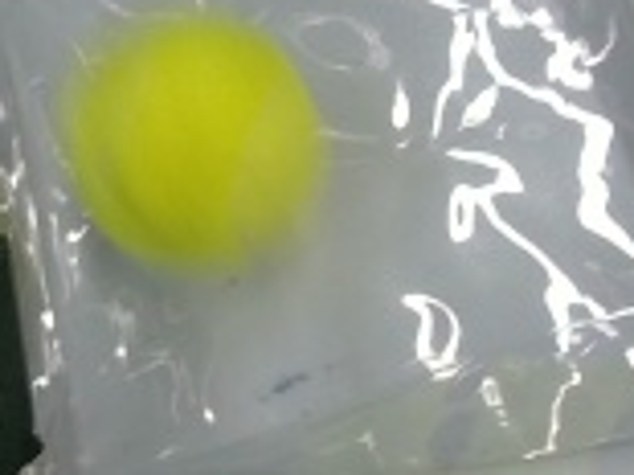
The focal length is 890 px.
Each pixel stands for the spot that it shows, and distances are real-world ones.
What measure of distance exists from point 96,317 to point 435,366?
108 mm

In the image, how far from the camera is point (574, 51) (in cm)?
28.9

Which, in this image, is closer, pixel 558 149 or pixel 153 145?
pixel 153 145

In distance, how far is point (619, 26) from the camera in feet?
0.950

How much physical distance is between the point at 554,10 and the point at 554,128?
1.56 inches

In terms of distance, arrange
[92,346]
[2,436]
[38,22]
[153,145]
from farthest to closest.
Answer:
[38,22] → [92,346] → [153,145] → [2,436]

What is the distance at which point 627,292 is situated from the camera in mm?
274

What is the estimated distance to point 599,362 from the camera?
27.1 cm

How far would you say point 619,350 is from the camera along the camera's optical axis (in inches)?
10.69

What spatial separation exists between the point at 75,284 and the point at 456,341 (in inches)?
4.78

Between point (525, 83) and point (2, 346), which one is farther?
point (525, 83)

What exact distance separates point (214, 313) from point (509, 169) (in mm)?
104

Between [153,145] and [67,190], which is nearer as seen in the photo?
[153,145]

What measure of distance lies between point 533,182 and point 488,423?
0.254ft

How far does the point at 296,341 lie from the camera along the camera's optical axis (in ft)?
0.910

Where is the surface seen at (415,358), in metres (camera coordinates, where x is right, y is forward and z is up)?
(0.031, 0.275, -0.038)

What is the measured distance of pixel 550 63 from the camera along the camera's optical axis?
28.9 centimetres

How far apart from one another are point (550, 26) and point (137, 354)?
0.169 metres

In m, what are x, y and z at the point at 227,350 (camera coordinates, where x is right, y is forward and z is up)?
(-0.028, 0.278, -0.035)

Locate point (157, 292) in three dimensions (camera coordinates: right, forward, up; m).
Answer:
(-0.050, 0.282, -0.018)

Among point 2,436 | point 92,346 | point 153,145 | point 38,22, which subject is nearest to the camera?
point 2,436

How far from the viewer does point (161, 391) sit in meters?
0.276

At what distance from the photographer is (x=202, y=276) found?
282 mm
